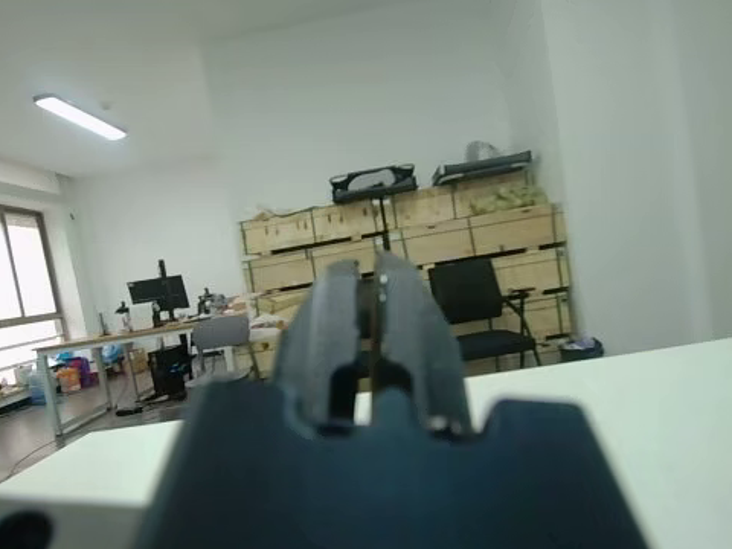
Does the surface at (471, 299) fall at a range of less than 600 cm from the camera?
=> Yes
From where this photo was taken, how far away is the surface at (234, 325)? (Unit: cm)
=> 309.4 cm
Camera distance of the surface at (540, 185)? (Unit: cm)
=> 331.0 cm
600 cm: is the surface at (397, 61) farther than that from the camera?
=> No
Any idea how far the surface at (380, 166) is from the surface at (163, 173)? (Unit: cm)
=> 279.2 cm
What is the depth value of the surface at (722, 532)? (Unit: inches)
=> 10.2 in
